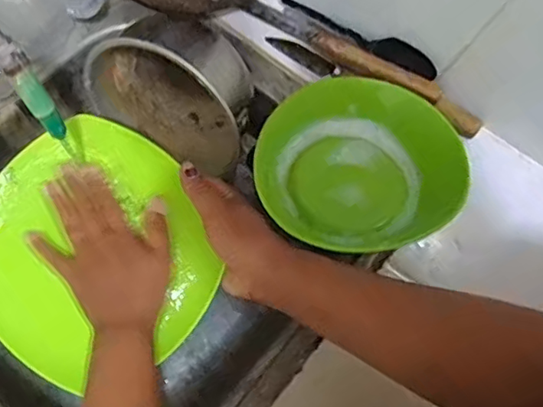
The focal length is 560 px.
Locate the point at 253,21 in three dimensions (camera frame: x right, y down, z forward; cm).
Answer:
(-2.3, -17.2, 56.7)

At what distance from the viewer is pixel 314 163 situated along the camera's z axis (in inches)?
21.05

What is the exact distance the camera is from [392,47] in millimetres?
543

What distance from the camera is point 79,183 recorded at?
48.6cm

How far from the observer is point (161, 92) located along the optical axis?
2.072 ft

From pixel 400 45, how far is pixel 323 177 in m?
0.130

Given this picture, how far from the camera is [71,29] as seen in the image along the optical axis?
54.8cm

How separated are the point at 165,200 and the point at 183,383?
0.664ft

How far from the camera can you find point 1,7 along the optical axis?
0.536 m

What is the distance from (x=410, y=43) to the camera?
1.743ft

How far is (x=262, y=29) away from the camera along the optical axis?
1.860 feet

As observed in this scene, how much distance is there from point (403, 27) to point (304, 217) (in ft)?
0.582

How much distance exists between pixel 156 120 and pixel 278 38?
6.47 inches

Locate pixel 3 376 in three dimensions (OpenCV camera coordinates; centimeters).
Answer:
(-26.9, 17.4, 51.0)

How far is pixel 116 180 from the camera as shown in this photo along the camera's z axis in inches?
19.30

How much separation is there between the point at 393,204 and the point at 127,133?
0.777 feet

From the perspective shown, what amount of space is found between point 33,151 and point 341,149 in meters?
0.283

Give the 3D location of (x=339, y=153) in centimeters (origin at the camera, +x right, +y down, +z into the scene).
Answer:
(5.6, -4.3, 54.2)
